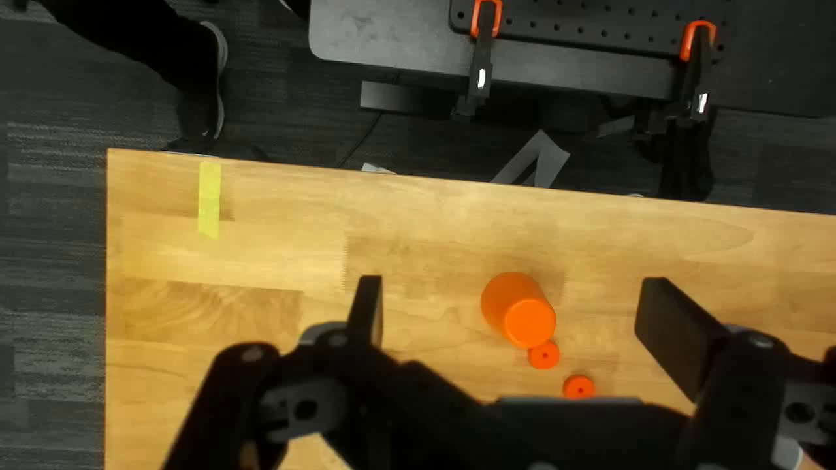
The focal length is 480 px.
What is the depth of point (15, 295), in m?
1.35
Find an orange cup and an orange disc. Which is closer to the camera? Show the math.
Orange cup: at (518, 311), depth ≈ 50.2 cm
Orange disc: at (541, 356), depth ≈ 58.7 cm
Compare the depths: 50.2 < 58.7
Answer: orange cup
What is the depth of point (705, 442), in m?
0.07
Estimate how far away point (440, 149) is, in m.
1.34
